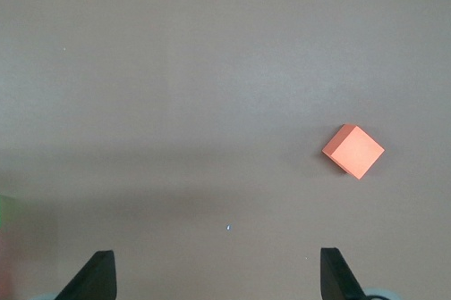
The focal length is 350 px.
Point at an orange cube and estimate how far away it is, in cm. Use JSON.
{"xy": [351, 147], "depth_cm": 53.1}
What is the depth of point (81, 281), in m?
0.122
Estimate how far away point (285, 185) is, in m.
0.593
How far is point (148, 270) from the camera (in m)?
0.600
